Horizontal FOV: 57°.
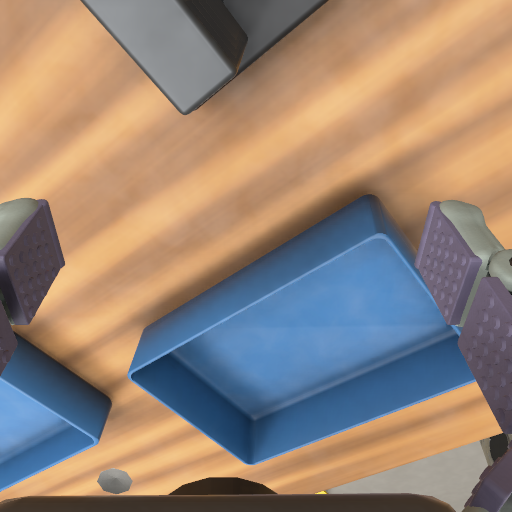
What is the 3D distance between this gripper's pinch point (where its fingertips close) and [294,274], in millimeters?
158

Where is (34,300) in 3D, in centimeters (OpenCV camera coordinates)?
(-5.8, 1.2, 12.5)

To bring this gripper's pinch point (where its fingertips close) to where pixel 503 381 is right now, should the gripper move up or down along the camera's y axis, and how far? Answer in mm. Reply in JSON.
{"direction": "down", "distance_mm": 33}

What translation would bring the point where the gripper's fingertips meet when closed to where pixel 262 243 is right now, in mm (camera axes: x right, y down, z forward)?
(9, -2, 197)

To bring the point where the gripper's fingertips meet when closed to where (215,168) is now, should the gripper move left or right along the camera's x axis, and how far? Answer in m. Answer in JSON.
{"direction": "left", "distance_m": 0.022}

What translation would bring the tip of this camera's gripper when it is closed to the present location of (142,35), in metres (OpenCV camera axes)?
(-0.037, -0.074, 0.035)

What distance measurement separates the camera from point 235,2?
221mm

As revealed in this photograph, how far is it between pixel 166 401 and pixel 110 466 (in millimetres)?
216

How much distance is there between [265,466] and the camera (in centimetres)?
50.8

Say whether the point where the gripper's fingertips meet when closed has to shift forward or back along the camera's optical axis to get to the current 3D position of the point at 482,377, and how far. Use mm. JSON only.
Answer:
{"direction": "back", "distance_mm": 34}

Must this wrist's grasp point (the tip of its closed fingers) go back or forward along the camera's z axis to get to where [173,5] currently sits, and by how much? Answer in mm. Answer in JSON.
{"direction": "forward", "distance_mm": 29}

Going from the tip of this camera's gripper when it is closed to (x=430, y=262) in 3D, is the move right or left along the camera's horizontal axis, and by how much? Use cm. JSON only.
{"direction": "right", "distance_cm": 5.4}

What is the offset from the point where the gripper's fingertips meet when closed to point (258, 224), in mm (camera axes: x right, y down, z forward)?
(6, -14, 188)

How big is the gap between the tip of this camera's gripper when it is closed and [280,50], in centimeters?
16.1

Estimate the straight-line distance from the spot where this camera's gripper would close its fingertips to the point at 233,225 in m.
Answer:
0.190

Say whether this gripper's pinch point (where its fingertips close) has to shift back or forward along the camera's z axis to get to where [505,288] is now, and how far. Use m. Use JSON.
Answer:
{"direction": "back", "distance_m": 0.037}

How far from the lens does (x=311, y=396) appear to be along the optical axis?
424 millimetres

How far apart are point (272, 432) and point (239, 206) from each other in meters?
0.221

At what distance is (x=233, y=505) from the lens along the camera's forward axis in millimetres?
29

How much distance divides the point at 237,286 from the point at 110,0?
202 mm
